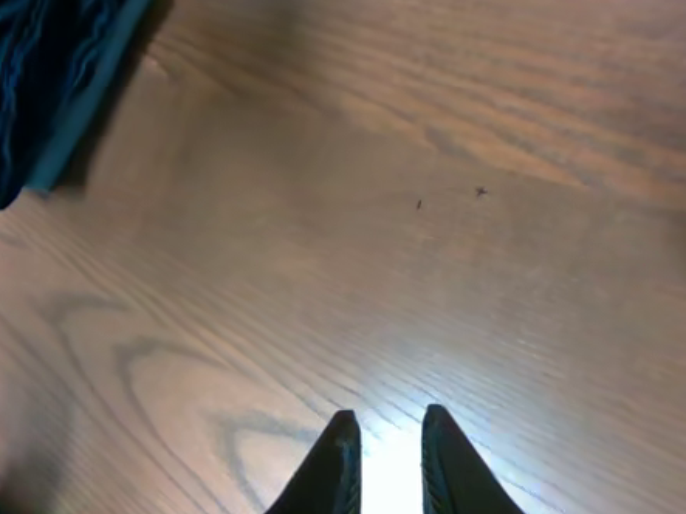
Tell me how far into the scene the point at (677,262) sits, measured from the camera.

About 232 mm.

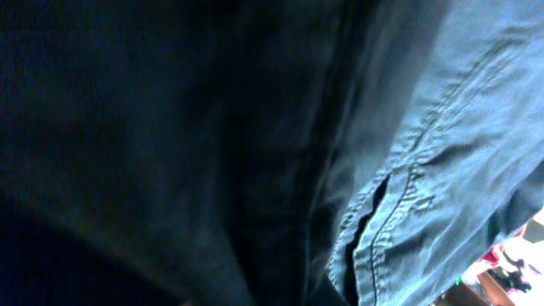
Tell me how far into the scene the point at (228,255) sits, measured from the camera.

About 86 mm.

